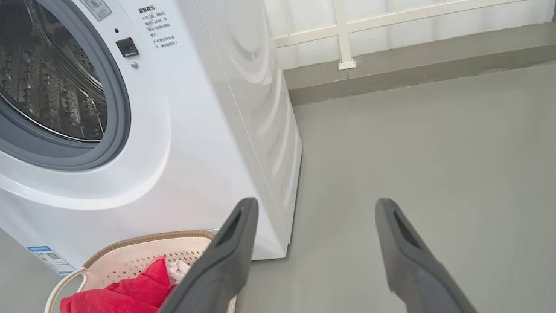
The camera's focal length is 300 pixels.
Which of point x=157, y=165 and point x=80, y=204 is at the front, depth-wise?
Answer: point x=157, y=165
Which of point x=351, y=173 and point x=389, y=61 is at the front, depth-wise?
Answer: point x=351, y=173
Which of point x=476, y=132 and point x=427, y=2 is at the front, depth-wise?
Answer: point x=476, y=132
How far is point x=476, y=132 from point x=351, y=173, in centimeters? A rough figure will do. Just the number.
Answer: 36
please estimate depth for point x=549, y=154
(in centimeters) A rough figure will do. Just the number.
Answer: 61
